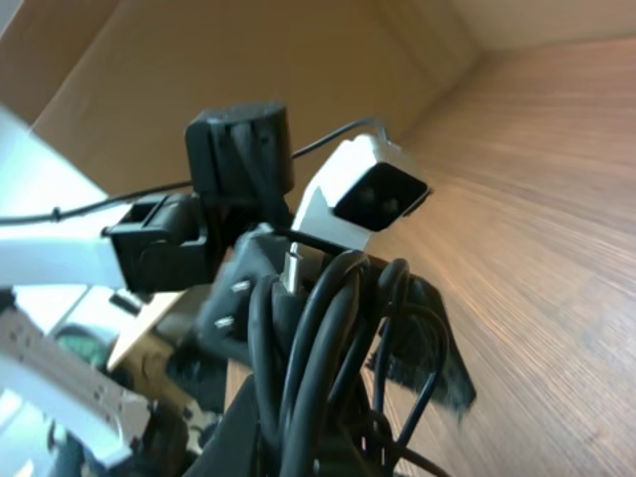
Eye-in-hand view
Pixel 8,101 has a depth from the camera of 34 in.
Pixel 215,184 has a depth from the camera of 12 in.
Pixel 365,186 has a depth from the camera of 9 in.
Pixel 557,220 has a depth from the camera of 18 in.
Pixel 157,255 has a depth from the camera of 12 in.
